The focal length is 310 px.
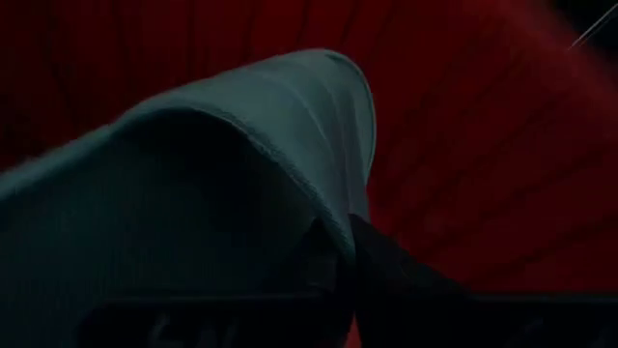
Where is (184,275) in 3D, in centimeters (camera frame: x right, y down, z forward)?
(-4.7, 3.7, 11.6)

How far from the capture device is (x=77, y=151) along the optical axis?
0.08 m

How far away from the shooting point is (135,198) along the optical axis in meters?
0.11

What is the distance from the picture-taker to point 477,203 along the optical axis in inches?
8.59

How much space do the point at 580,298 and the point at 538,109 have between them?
0.588 feet

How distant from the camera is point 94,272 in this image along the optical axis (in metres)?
0.10

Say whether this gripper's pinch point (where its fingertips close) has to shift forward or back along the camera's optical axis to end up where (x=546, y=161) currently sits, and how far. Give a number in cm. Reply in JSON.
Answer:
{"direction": "forward", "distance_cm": 7.1}

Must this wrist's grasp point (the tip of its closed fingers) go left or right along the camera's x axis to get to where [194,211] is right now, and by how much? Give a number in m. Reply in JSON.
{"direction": "left", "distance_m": 0.057}

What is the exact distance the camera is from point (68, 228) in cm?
9.0

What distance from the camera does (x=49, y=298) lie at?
88mm

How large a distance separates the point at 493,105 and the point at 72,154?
0.702ft

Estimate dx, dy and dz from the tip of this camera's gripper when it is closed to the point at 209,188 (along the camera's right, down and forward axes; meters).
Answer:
(-0.053, -0.014, 0.022)

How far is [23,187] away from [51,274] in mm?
28

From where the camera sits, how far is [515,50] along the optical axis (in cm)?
18.1

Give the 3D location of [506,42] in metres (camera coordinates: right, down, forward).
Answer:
(0.115, -0.079, 0.183)

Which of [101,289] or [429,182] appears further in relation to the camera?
[429,182]

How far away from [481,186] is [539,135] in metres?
0.05

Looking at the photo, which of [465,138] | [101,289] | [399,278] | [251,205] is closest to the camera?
[399,278]

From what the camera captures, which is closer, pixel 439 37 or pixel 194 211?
pixel 194 211

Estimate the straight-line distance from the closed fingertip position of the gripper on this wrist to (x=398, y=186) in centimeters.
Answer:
18.1

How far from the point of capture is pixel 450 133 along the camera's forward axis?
0.22m

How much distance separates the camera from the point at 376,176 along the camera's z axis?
11.72 inches

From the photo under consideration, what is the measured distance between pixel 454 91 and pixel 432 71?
2.3 centimetres

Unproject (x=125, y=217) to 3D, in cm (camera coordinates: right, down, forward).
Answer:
(-6.2, 1.4, 10.3)

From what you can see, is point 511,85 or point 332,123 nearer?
point 332,123

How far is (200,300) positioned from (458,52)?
0.23 m

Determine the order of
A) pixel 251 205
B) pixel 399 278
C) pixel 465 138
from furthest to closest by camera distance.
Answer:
pixel 465 138 → pixel 251 205 → pixel 399 278
